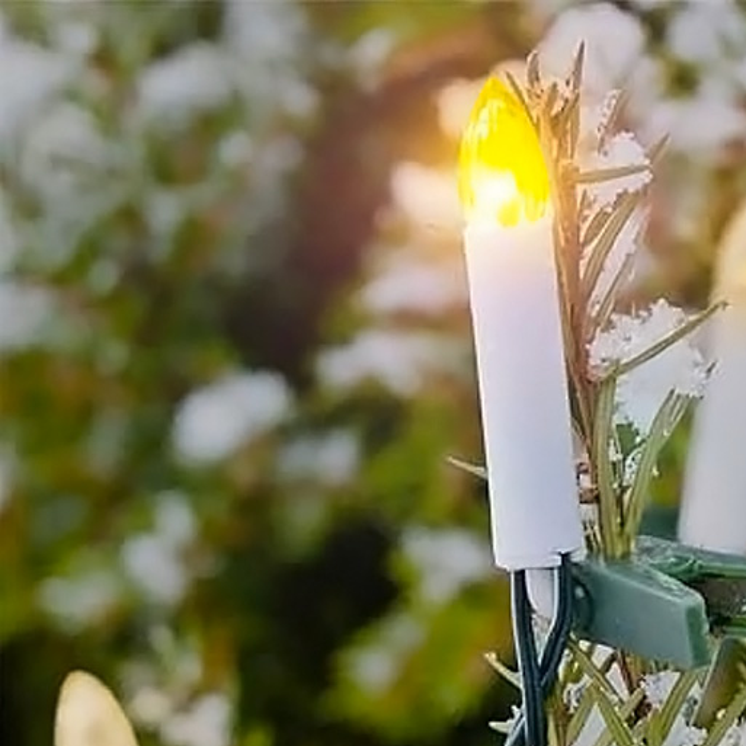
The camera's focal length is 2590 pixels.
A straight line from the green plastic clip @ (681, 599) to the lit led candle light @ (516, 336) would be 6 centimeters long.
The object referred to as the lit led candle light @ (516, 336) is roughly 10 centimeters long.
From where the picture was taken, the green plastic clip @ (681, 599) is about 50 centimeters away.
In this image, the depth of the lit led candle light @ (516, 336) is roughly 50 centimeters.
